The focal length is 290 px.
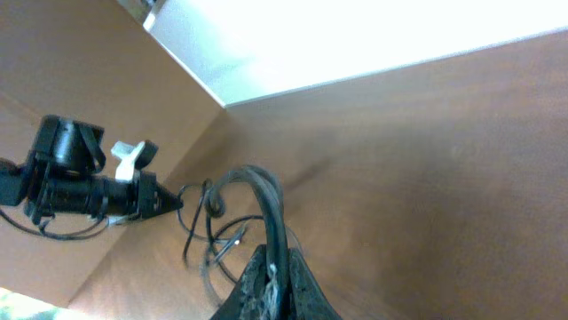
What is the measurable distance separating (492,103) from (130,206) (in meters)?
0.500

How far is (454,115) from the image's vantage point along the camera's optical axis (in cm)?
36.3

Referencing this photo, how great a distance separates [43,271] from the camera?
82.7 centimetres

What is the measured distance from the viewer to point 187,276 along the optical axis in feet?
1.754

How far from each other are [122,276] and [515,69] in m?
0.894

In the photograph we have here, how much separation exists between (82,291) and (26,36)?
0.747 meters

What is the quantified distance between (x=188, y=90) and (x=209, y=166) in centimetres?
39.3

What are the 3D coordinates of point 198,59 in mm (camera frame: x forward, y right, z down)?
(939, -272, -326)

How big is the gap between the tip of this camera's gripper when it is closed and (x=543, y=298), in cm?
23.1

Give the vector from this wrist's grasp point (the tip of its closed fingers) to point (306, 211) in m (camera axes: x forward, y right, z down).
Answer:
(0.339, 0.038, 0.044)

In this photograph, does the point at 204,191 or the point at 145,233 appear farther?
the point at 145,233

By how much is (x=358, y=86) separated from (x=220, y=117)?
0.629m

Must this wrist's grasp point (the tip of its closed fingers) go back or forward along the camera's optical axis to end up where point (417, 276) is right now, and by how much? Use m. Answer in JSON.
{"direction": "forward", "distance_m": 0.178}

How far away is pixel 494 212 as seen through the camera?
26.3cm

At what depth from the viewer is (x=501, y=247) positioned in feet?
0.796

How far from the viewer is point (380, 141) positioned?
16.63 inches

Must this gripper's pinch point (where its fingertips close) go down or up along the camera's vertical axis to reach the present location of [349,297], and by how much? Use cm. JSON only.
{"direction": "down", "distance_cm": 11.2}

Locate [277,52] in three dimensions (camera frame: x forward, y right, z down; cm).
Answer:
(68.7, -1.0, -25.5)

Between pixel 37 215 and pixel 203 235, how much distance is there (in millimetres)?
291

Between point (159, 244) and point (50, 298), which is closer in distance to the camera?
point (159, 244)

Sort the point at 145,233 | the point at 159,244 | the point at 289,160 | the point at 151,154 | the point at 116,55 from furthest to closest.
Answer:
the point at 116,55 > the point at 145,233 > the point at 159,244 > the point at 289,160 > the point at 151,154

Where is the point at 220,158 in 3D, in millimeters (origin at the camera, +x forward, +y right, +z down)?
(802, -169, 0)

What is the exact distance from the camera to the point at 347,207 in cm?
38.4

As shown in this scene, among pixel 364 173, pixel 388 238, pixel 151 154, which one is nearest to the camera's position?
pixel 388 238

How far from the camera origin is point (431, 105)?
40.1 cm

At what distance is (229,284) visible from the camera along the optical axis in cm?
44.3

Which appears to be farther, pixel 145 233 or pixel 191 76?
pixel 191 76
